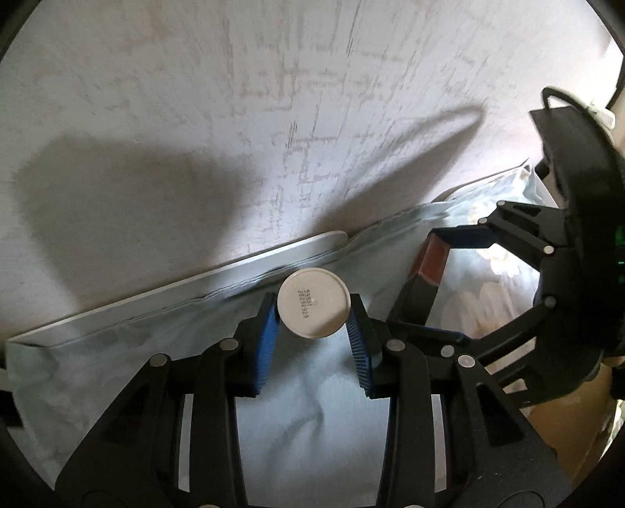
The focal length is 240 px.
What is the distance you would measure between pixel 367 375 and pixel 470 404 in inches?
1.40

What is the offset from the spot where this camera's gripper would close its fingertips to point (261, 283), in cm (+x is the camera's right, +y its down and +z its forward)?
(-3.3, -1.7, 3.2)

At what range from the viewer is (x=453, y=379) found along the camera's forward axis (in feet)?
0.198

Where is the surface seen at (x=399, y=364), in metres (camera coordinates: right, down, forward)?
(0.028, 0.034, 0.067)

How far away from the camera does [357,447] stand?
0.414ft

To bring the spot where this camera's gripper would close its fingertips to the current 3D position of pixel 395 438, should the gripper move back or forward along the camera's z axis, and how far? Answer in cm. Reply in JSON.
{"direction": "back", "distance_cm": 8.8}

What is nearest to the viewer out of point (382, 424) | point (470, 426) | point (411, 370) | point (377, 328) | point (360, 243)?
point (470, 426)

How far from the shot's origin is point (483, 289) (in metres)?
0.209

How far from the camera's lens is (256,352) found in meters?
0.077

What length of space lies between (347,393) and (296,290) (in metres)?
0.088

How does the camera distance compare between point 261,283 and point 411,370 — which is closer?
point 411,370

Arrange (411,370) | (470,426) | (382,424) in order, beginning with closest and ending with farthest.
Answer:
(470,426)
(411,370)
(382,424)

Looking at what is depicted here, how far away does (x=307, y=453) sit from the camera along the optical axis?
0.120 meters

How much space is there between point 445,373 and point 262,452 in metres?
0.128

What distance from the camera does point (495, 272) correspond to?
22.2 cm

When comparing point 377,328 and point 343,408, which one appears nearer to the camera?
point 377,328

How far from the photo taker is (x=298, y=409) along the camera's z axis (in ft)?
0.437

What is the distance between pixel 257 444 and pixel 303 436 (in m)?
0.031

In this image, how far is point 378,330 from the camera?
0.088m

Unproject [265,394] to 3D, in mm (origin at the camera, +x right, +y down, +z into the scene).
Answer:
(-29, 88, 134)

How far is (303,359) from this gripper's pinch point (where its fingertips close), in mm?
38

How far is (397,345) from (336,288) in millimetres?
44

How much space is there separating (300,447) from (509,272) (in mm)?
295

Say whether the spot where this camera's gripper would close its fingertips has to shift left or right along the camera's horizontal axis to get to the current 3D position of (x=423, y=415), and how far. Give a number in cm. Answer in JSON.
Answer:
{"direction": "right", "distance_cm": 3.0}

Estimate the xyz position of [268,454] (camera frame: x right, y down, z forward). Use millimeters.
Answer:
(-27, 129, 116)

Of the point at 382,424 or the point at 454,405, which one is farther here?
the point at 382,424

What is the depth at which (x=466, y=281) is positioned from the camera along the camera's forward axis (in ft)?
0.690
